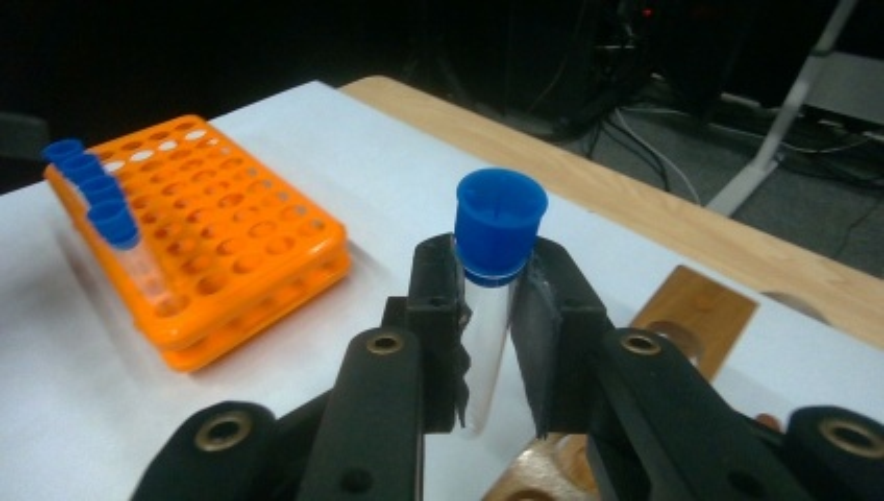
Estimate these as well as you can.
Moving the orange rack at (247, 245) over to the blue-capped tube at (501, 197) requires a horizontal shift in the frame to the right.
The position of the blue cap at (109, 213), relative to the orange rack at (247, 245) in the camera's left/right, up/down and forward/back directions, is 1.0 inches left, 0.5 inches up and 3.3 inches back.
